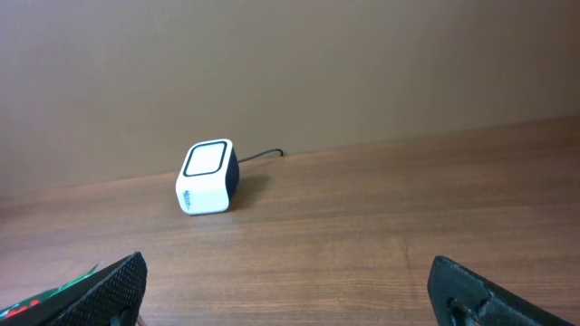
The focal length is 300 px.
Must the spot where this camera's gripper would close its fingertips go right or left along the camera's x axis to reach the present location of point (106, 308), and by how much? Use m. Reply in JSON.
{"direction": "left", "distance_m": 0.047}

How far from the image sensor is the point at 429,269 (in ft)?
1.01

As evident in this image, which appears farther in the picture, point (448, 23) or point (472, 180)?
point (448, 23)

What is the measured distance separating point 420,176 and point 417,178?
0.01 meters

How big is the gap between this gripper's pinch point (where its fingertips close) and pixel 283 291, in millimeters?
251

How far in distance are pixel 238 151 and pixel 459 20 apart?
48.8cm

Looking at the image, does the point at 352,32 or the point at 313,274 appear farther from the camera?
the point at 352,32

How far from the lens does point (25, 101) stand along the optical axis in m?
0.67

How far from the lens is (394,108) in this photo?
0.58 metres

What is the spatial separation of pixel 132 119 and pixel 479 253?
2.225 ft

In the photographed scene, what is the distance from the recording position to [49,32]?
1.921 ft

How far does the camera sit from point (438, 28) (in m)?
0.51

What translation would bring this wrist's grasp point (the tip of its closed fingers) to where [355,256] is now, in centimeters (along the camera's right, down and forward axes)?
(8.1, 7.7, 25.1)

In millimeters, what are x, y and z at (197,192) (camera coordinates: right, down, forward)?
(-148, 50, 483)

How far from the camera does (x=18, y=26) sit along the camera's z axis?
1.928 feet

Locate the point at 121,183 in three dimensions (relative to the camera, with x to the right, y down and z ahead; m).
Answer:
(-0.401, 0.052, 0.709)

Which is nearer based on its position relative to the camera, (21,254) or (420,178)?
(420,178)

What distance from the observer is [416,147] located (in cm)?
56.2

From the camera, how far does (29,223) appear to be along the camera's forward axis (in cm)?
61.9

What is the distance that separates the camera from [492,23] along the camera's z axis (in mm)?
492

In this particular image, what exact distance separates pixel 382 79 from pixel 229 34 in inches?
11.82

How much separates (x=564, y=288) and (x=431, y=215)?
0.14 metres

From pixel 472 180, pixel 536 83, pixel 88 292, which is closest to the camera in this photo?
pixel 88 292

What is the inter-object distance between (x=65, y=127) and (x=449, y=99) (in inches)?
33.06

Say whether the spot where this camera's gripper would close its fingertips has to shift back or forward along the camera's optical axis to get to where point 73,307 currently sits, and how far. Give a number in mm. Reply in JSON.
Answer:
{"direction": "back", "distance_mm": 31}

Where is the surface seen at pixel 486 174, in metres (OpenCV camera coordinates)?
(0.299, 0.019, 0.438)

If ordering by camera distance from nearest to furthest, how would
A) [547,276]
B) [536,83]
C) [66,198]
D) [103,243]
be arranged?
1. [547,276]
2. [103,243]
3. [536,83]
4. [66,198]
